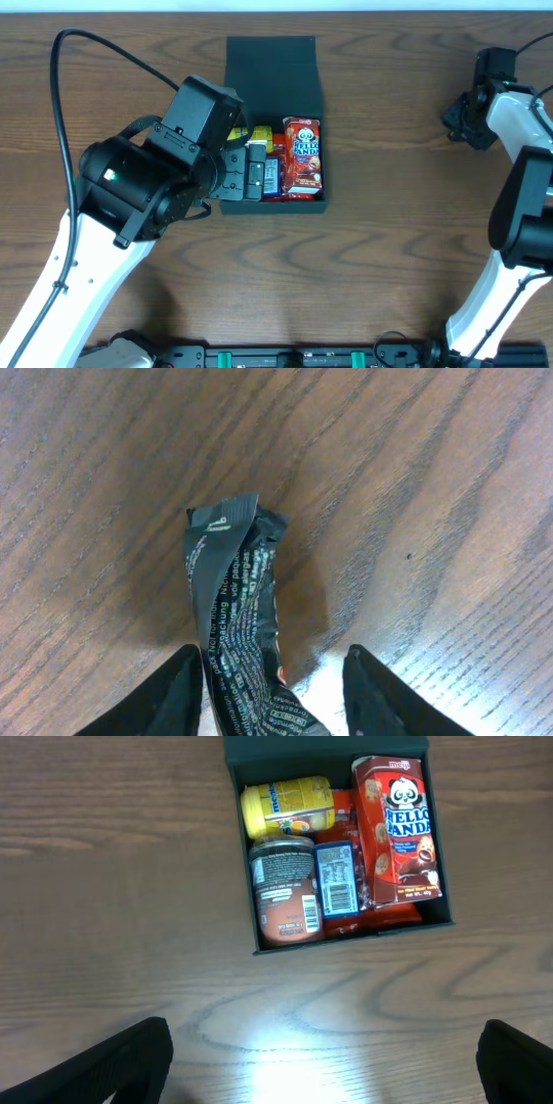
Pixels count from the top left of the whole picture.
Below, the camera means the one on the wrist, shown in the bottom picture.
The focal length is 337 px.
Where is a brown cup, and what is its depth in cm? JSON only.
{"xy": [283, 887], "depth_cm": 32.0}
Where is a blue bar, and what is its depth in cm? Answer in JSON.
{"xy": [336, 878], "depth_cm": 34.0}
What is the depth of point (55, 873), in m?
0.360
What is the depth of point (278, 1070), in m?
0.383
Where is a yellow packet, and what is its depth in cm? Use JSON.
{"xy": [286, 803], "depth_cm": 33.1}
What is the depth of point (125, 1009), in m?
0.364
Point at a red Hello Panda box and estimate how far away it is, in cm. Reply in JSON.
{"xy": [396, 830], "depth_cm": 32.1}
